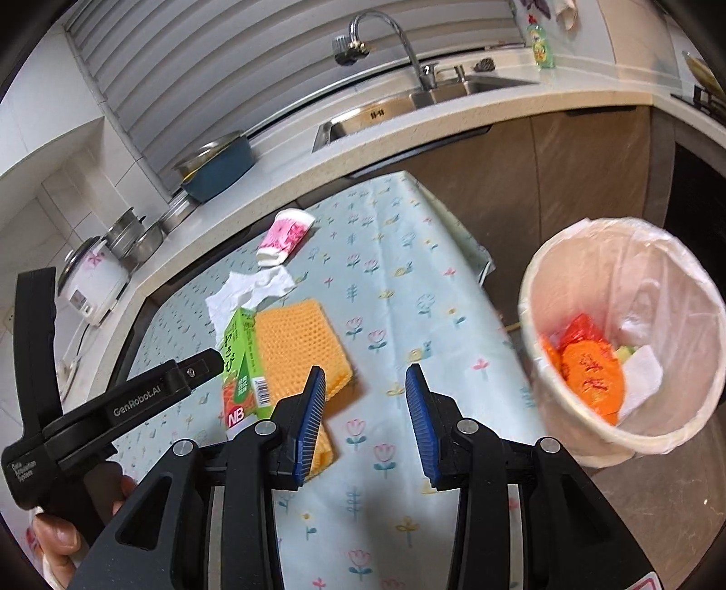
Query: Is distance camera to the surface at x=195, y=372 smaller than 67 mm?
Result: no
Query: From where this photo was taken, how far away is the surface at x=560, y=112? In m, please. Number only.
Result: 0.375
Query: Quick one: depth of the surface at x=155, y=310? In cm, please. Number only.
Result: 61.6
